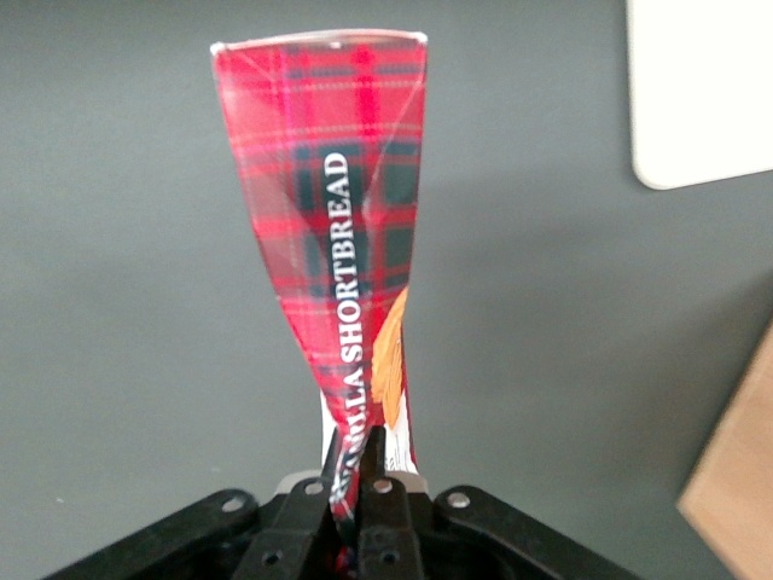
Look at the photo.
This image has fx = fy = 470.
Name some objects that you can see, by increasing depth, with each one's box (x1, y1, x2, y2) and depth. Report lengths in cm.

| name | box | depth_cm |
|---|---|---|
| white plastic board | [628, 0, 773, 190] | 46.5 |
| wooden block | [679, 327, 773, 580] | 53.6 |

